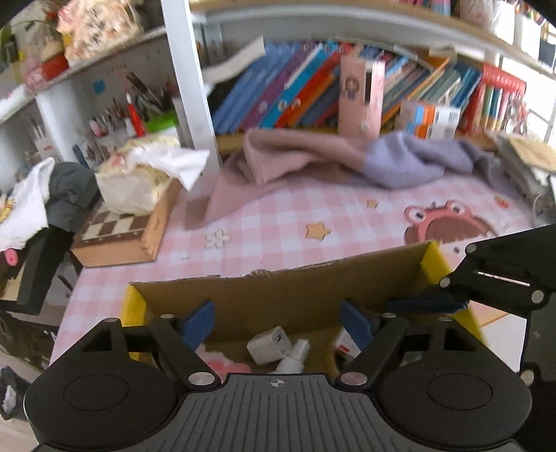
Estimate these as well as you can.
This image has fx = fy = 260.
The z-distance from the camera to the chessboard box at (121, 236) is 12.4 inches.
The camera sees the point at (308, 288) at a depth of 7.5 inches.
Depth-wise, of the counter at (278, 226) and the point at (219, 444), the nearer is the point at (219, 444).
The camera sees the white charger cube at (268, 345) at a depth of 8.5 inches.
The estimated depth of the small white spray bottle at (295, 354) from the camera is 8.6 inches.
Comparing how far the point at (157, 339) and the open cardboard box at (278, 288) are from the camera, the farther is the open cardboard box at (278, 288).
